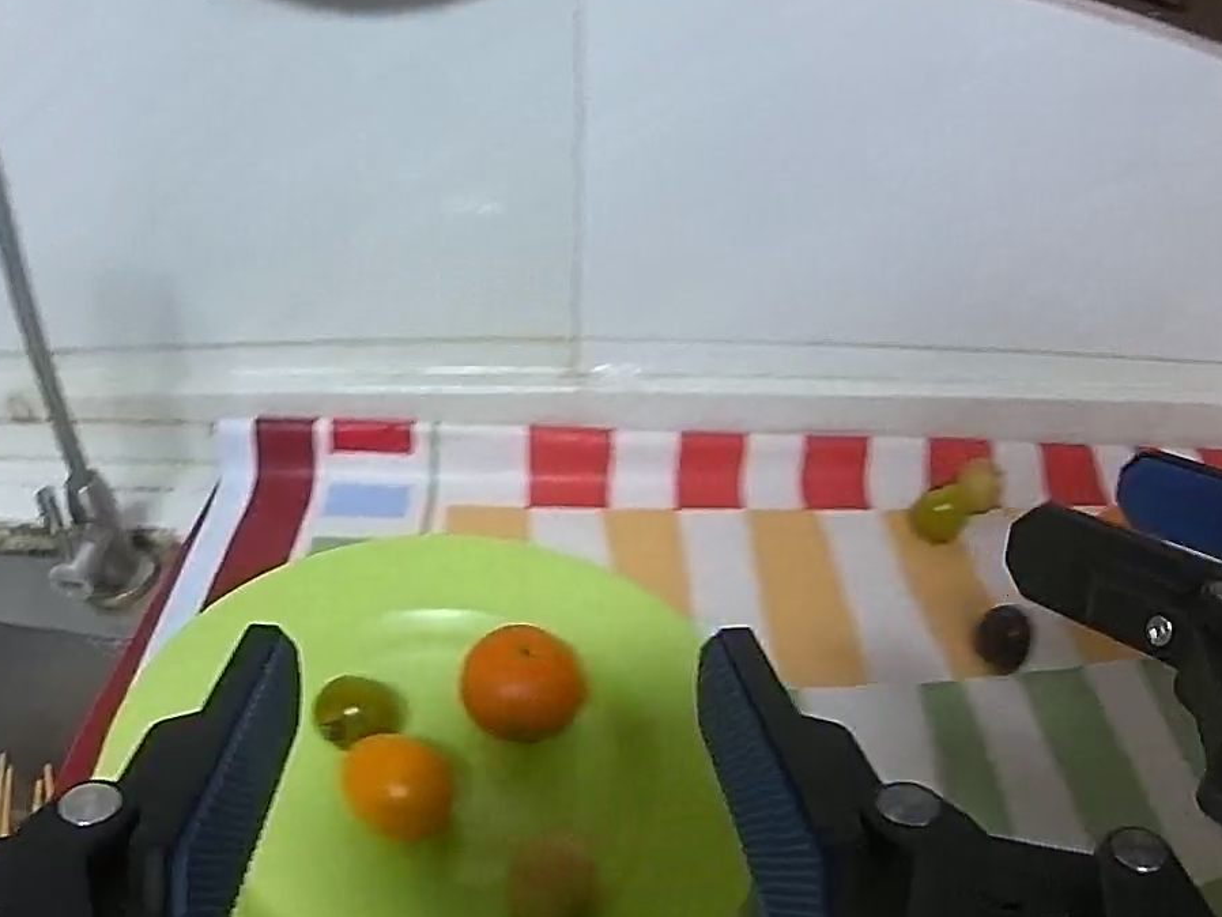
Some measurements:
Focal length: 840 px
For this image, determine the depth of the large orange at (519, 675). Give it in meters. About 0.267 m from the camera.
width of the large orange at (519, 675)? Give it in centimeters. About 4.2 cm across.
